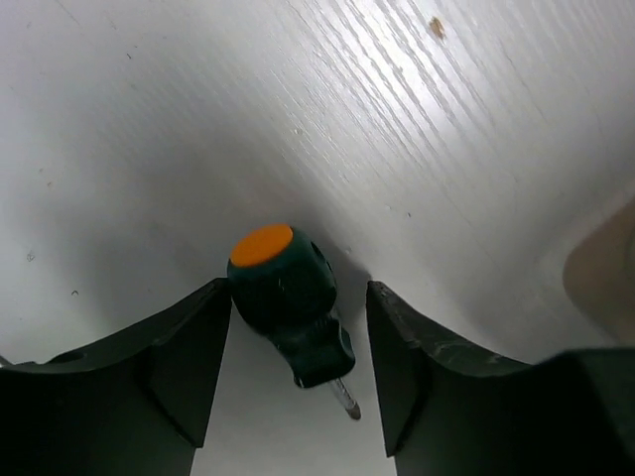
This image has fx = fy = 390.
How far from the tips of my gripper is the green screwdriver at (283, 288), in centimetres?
3 centimetres
